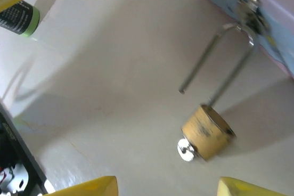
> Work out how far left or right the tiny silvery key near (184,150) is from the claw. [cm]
Best guess: 1.3 centimeters to the right.
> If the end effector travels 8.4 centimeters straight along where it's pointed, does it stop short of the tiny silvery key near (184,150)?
nope
